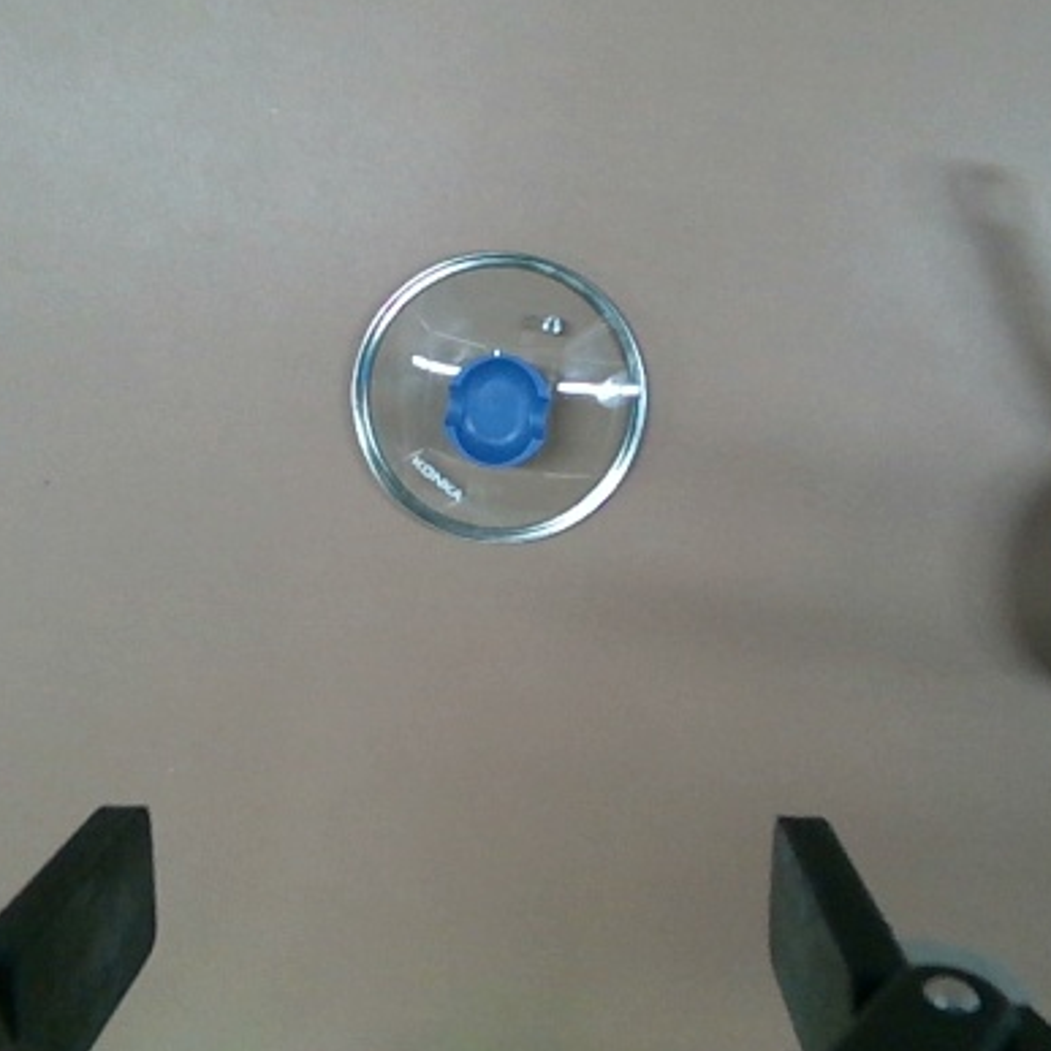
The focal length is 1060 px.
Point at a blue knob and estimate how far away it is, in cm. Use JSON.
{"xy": [501, 397], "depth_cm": 57.2}
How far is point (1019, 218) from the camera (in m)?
0.615
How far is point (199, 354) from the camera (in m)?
0.622
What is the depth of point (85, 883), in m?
0.127
